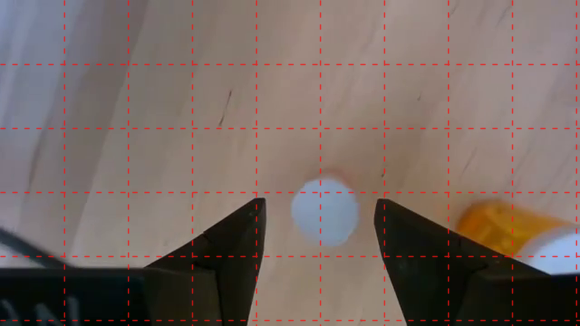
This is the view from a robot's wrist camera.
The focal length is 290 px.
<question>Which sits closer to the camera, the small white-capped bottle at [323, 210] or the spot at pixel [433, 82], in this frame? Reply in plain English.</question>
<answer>The small white-capped bottle at [323, 210].</answer>
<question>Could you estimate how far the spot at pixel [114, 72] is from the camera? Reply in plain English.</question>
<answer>The depth is 19.5 cm.</answer>
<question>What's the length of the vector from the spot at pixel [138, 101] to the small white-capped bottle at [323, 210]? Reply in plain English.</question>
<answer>I get 15.1 cm.</answer>
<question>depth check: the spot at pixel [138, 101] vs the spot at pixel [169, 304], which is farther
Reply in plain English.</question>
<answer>The spot at pixel [138, 101], I'd say.</answer>
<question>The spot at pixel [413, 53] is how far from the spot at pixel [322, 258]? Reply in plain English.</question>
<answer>About 13.1 cm.</answer>
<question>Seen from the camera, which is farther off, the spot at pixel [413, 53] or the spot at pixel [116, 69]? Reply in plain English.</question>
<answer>The spot at pixel [116, 69], by depth.</answer>
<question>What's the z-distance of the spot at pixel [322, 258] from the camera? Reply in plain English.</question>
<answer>Depth: 18.0 cm.</answer>
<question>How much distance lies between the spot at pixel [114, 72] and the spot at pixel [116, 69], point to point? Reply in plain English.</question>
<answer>Roughly 0.3 cm in a straight line.</answer>
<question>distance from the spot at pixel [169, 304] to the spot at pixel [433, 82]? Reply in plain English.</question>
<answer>Roughly 17.0 cm in a straight line.</answer>
